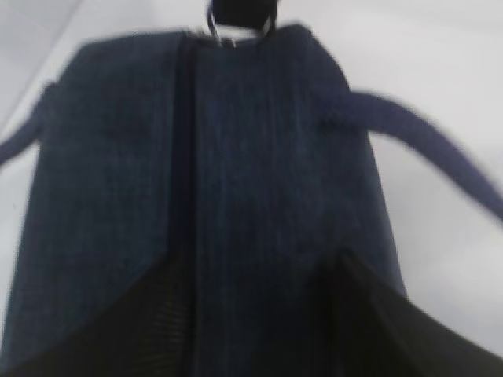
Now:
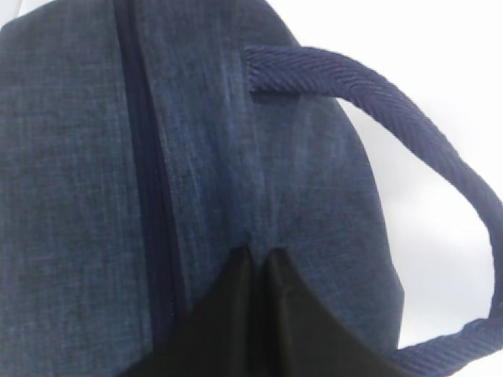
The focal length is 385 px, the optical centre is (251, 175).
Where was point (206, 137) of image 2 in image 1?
[279, 159]
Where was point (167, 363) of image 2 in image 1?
on the gripper
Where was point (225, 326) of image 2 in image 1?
on the gripper
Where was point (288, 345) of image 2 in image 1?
on the gripper
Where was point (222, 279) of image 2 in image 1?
on the gripper
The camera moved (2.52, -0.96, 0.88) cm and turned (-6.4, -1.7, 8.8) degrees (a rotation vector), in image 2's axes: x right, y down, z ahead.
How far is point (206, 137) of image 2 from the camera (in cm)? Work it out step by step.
Match in image 1: (279, 159)
Lens distortion: small
With the camera's turn undone = (279, 159) rotated by (6.4, 1.7, -8.8) degrees = (285, 111)
Parallax in x = 285 - 206 = 79 px
Pixels from centre = 285 - 251 = 34 px
Depth = (focal length · move right - pixels from centre · move ahead) / parallax = (385 · 2.52 - 34 · 0.88) / 79 = (970.2 - 29.92) / 79 = 940.28 / 79 = 11.9 cm
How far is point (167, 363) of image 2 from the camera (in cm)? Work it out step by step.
Match in image 1: it moves with the camera, so can't triangulate
Depth by eye ≈ 6.4 cm
